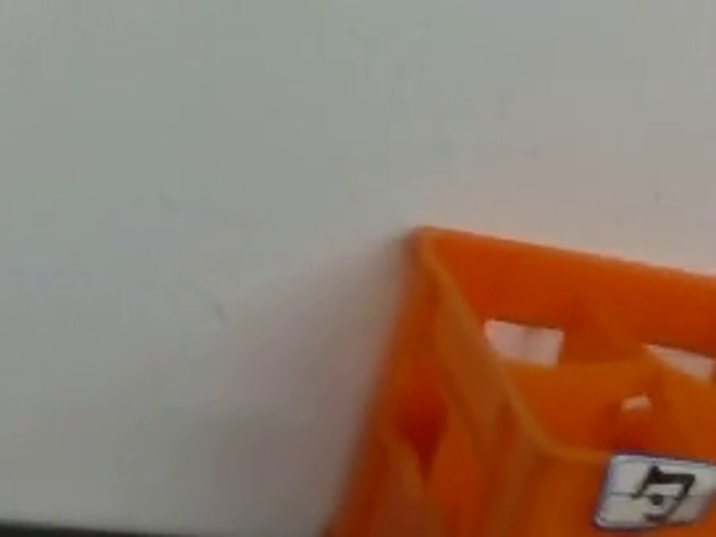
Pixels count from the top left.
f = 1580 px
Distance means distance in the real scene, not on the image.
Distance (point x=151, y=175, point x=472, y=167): 11.5 centimetres.
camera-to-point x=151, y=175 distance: 53.7 centimetres.
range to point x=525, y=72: 55.5 centimetres.
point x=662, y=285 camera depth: 59.3 centimetres.
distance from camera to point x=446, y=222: 57.3 centimetres.
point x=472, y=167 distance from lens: 56.6 centimetres.
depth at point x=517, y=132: 56.4 centimetres.
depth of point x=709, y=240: 60.3 centimetres.
